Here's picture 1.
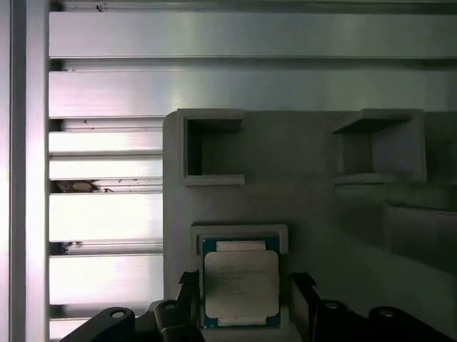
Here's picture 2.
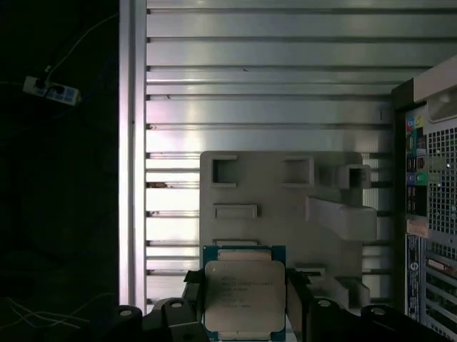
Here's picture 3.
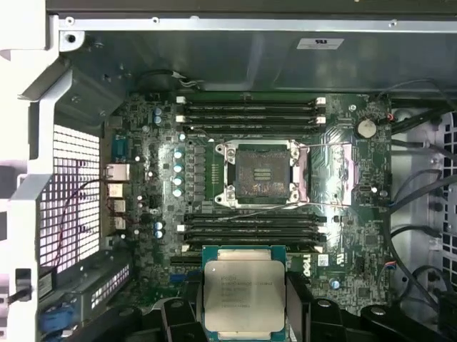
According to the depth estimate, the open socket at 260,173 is 12.2 inches from the camera.
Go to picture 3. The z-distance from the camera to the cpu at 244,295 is 5.7 inches.
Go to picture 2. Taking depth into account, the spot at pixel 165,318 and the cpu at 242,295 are 2.1 inches apart.
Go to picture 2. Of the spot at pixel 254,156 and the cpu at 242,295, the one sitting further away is the spot at pixel 254,156.
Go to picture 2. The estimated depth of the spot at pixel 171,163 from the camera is 15.0 inches.
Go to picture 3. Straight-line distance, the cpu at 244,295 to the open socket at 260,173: 7.0 inches.
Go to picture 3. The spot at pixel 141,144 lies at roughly 12.4 inches from the camera.
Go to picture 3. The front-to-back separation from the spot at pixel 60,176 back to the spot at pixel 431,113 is 4.1 inches.
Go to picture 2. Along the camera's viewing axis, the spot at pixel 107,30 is 46.9 inches out.
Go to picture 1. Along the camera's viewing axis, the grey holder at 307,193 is 7.0 inches out.
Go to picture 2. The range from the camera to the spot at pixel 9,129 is 45.9 inches.
